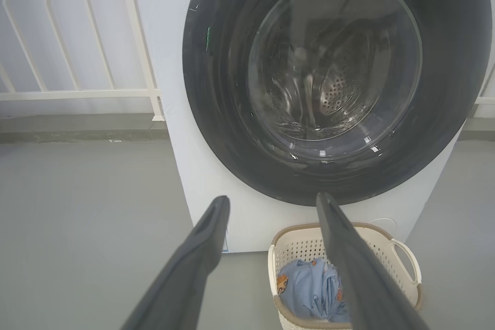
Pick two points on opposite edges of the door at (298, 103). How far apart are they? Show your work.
Real size ≈ 48.9 cm
Edges: (189, 103), (474, 103)
Size in the image = 474 - 189 = 285 px
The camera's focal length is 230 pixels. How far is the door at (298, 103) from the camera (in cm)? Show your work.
Depth = focal length · real size / size in the image = 230 · 48.9 / 285 = 39.5 cm
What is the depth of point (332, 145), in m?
0.50
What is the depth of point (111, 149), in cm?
115.2
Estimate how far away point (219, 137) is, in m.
0.40
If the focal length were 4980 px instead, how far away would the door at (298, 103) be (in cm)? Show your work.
Depth = focal length · real size / size in the image = 4980 · 48.9 / 285 = 854.5 cm
